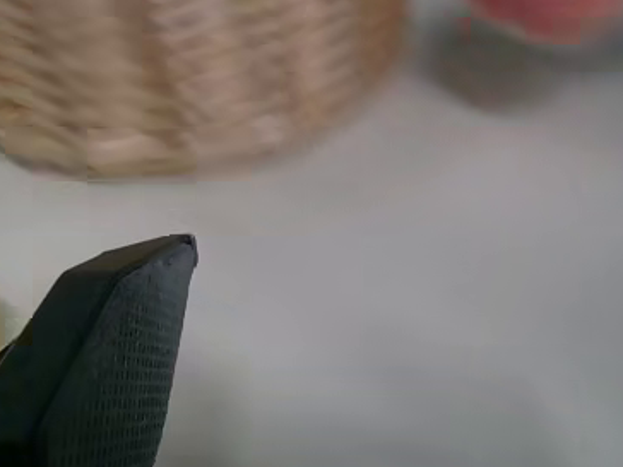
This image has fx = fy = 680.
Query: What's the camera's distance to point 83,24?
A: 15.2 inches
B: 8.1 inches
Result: B
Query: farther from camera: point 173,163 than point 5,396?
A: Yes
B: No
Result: A
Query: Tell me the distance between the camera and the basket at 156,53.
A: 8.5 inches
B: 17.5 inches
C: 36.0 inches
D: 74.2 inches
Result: A
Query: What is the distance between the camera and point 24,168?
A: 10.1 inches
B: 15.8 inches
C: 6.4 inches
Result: A
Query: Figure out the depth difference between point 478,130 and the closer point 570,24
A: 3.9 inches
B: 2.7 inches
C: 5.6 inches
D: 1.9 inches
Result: D
